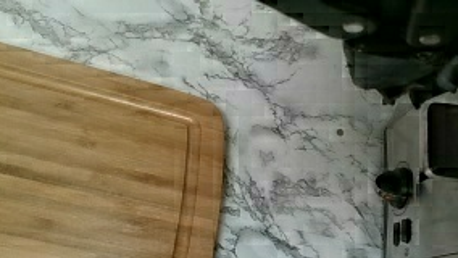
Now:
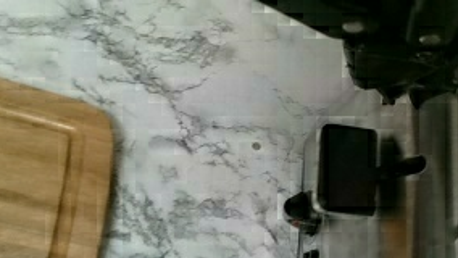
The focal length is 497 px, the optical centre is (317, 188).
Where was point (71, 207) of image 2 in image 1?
[194, 186]
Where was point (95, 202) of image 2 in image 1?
[212, 181]
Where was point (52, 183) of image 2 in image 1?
[176, 165]
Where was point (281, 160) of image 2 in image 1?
[362, 144]
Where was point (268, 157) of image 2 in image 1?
[351, 141]
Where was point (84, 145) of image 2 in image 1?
[201, 134]
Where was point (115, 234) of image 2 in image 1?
[227, 210]
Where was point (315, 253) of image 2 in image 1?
[407, 222]
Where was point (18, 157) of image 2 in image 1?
[148, 144]
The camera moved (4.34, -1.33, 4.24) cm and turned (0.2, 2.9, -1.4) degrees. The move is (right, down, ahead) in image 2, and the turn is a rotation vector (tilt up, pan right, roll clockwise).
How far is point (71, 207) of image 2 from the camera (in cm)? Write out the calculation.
Match in image 1: (194, 186)
Lens distortion: small
With the camera's turn undone = (194, 186) rotated by (-0.2, -2.9, 1.4) degrees = (167, 184)
Shift in x = 167 - 71 = 96 px
Pixels from centre = 167 - 317 = -150 px
Depth = (focal length · move right - pixels from centre · move ahead) / shift = (497 · 4.34 - (-150) · 4.24) / 96 = (2156.98 - (-636)) / 96 = 2792.98 / 96 = 29.1 cm
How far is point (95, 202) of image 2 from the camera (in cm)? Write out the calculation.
Match in image 1: (212, 181)
Lens distortion: small
With the camera's turn undone = (212, 181) rotated by (-0.2, -2.9, 1.4) degrees = (186, 180)
Shift in x = 186 - 95 = 91 px
Pixels from centre = 186 - 317 = -131 px
Depth = (focal length · move right - pixels from centre · move ahead) / shift = (497 · 4.34 - (-131) · 4.24) / 91 = (2156.98 - (-555.44)) / 91 = 2712.42 / 91 = 29.8 cm
